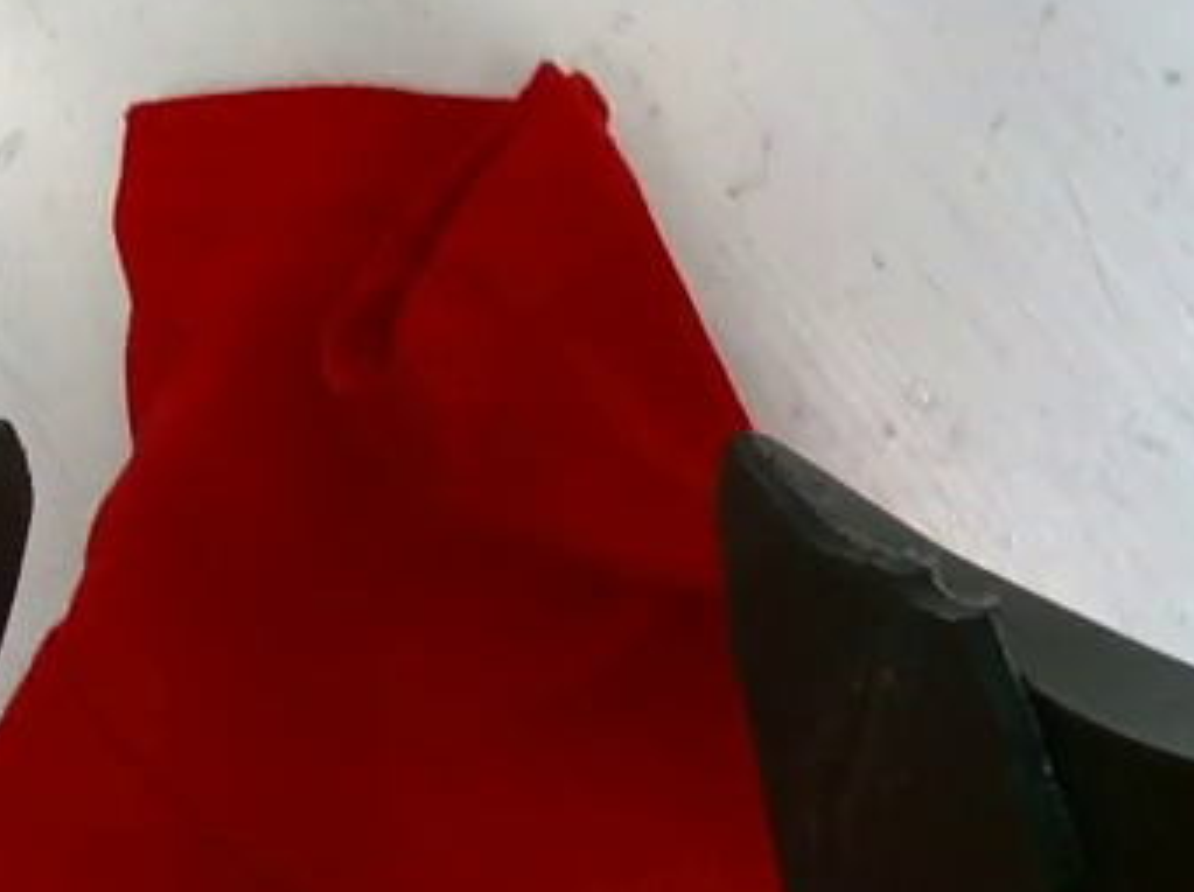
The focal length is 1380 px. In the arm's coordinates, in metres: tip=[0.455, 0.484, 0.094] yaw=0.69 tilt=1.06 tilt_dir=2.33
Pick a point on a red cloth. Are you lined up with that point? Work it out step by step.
Red cloth: pixel (365, 816)
Where the gripper would land if it went straight down: (431, 484)
Error right in the picture ≈ -0.011 m
Error up in the picture ≈ -0.049 m
Picture right, in the arm's axes = (cos(yaw), sin(yaw)) = (cos(0.69), sin(0.69)) = (0.771, 0.637)
Picture up, in the arm's axes = (-sin(yaw), cos(yaw)) = (-0.637, 0.771)
Move = error right × picture right + error up × picture up = -0.011 × (0.771, 0.637) + (-0.049) × (-0.637, 0.771) = (0.023, -0.045) m
Goal = tip + move = (0.455, 0.484) + (0.023, -0.045) = (0.478, 0.439) m
Length of the move = √(0.023² + (-0.045)²) = 0.051 m
Lined up (within 0.02 m)? 0.051 ≥ 0.02, so no
